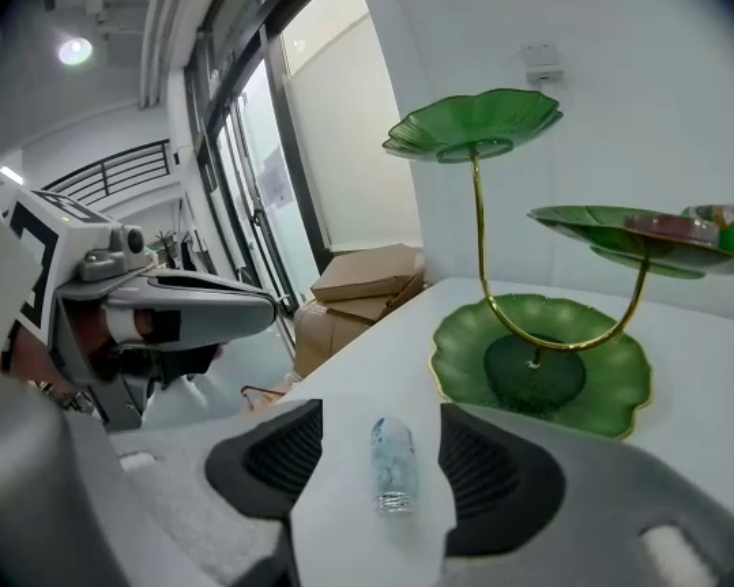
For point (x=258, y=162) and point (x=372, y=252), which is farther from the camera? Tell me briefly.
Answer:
Point (x=258, y=162) is farther.
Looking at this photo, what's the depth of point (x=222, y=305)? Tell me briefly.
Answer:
I'd estimate 0.110 meters.
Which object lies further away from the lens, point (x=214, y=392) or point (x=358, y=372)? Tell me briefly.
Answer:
The more distant is point (x=214, y=392).
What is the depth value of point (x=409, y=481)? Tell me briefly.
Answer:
0.125 meters.
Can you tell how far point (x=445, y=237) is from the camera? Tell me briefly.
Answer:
About 0.540 meters from the camera.
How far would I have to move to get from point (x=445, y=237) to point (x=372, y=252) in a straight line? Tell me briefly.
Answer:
Just about 0.226 meters.
